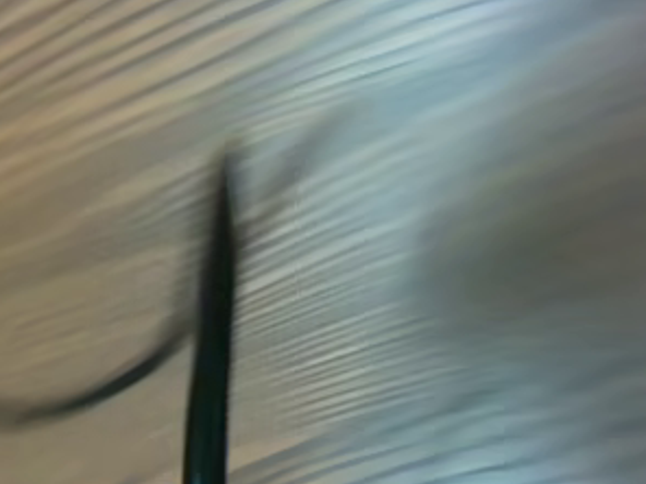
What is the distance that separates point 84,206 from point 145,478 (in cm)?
9.9

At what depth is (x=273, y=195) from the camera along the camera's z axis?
0.21m

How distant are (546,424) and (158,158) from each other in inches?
5.48

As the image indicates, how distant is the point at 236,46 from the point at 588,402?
141mm

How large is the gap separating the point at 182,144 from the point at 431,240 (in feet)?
0.26

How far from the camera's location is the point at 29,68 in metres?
0.22

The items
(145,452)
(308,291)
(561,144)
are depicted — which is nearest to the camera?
(561,144)

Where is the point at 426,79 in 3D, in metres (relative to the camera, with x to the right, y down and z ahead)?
(0.027, -0.044, 0.198)

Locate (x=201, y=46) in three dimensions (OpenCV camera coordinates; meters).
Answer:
(-0.036, -0.058, 0.209)

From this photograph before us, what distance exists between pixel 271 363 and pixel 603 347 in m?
0.10

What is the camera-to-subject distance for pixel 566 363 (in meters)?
0.21

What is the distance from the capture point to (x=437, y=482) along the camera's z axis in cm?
22.1

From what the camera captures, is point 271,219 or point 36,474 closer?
point 271,219

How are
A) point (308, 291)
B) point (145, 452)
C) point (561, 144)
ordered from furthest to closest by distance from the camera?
point (145, 452) → point (308, 291) → point (561, 144)

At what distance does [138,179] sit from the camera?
0.726 feet

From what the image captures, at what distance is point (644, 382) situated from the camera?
0.20m

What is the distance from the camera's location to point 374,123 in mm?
203

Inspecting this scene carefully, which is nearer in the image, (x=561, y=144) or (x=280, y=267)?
(x=561, y=144)

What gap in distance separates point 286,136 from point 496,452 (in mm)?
111

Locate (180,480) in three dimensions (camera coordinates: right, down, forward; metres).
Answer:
(-0.050, 0.083, 0.239)

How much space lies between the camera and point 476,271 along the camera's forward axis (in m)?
0.21

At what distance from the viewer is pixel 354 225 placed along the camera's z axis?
210mm

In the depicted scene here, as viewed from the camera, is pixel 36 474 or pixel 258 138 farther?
pixel 36 474
